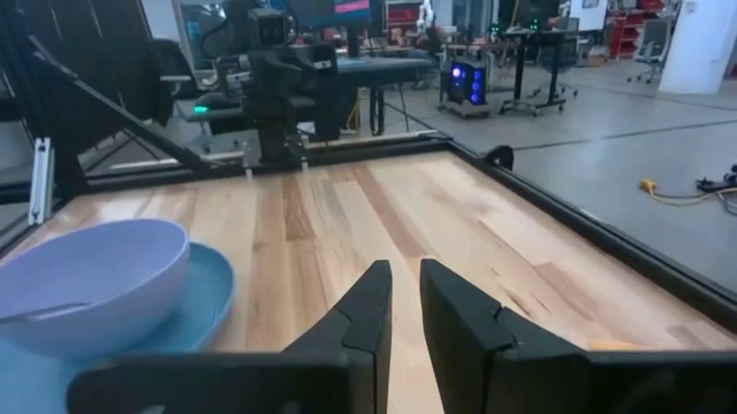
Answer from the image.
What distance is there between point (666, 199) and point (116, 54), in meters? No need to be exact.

4.71 meters

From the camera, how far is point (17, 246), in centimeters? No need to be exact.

50 centimeters

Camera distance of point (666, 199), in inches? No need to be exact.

97 inches

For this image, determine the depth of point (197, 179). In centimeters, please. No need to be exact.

71 centimeters

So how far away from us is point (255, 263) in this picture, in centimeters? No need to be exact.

44 centimeters

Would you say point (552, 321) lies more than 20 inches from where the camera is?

no

